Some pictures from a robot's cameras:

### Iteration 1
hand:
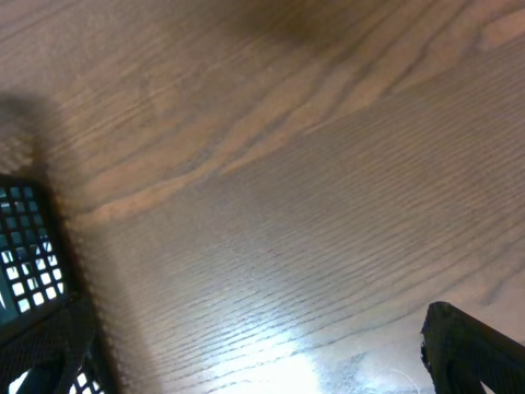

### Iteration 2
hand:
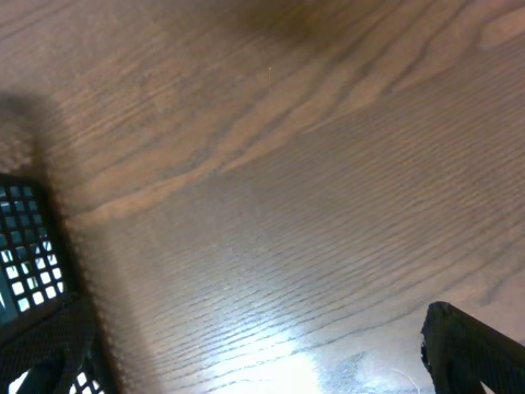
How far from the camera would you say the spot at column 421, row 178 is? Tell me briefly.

About 278 mm.

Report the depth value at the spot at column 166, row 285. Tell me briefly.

About 306 mm.

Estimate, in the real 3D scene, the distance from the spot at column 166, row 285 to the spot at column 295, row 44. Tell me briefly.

That's roughly 228 mm.

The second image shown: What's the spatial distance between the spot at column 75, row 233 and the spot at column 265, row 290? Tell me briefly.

Around 177 mm.

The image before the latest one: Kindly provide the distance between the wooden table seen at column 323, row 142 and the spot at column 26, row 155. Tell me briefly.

Roughly 265 mm in a straight line.

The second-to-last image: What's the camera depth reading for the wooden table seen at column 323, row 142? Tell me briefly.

Looks like 285 mm.

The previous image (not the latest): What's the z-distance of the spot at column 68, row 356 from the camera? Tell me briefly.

86 mm.

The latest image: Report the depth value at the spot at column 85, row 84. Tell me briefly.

I'd estimate 305 mm.

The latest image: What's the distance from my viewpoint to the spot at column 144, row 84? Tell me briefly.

The depth is 299 mm.

